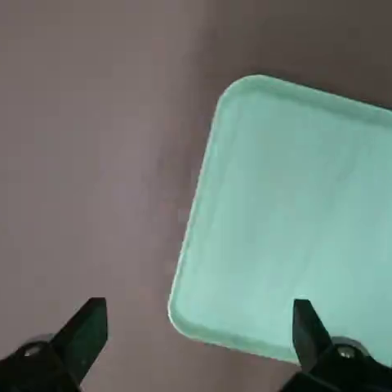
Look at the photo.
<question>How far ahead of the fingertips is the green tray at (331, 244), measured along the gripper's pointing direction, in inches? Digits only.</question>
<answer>5.8</answer>
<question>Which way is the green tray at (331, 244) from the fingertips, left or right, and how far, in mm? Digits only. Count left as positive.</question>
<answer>-113</answer>
